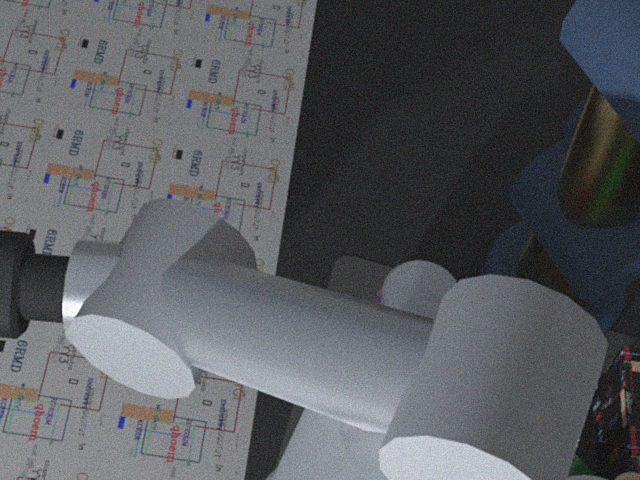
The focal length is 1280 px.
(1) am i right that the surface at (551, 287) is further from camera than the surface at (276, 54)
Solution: No
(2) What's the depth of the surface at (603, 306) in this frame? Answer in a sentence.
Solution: The surface at (603, 306) has a depth from the camera of 1164mm.
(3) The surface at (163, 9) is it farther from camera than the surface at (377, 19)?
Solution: Yes
